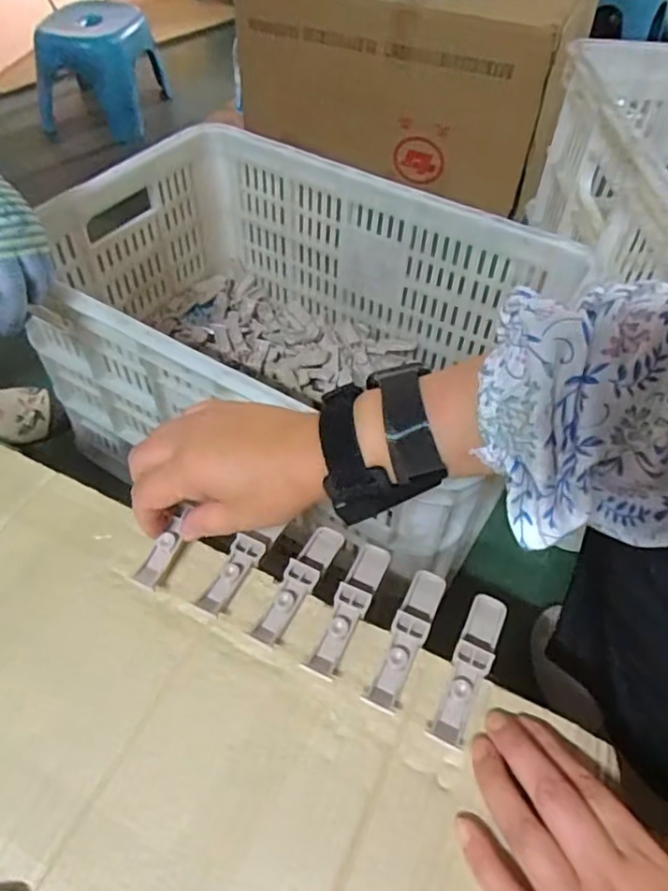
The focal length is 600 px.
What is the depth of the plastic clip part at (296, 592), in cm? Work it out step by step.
Opposite edges: (331, 529), (258, 641)
Physical size ≈ 8.5 cm
Apparent size = √((331 - 258)² + (641 - 529)²) = 134 px
Depth = focal length × physical size / apparent size = 600 × 8.5 / 134 = 38.1 cm
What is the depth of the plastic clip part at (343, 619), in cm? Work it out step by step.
Opposite edges: (377, 547), (316, 673)
Physical size ≈ 8.6 cm
Apparent size = √((377 - 316)² + (673 - 547)²) = 140 px
Depth = focal length × physical size / apparent size = 600 × 8.6 / 140 = 36.9 cm
